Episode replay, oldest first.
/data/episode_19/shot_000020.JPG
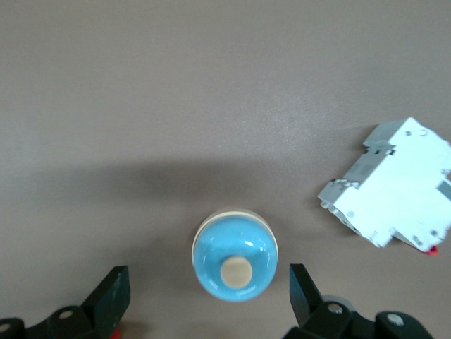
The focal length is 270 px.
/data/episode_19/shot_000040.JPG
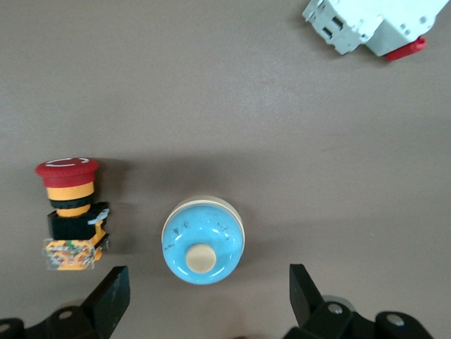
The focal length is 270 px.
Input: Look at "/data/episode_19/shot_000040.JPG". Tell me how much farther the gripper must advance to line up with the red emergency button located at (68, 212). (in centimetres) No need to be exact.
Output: roughly 3 centimetres
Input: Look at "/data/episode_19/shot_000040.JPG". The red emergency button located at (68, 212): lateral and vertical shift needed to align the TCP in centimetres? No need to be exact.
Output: left: 10 centimetres, then up: 3 centimetres
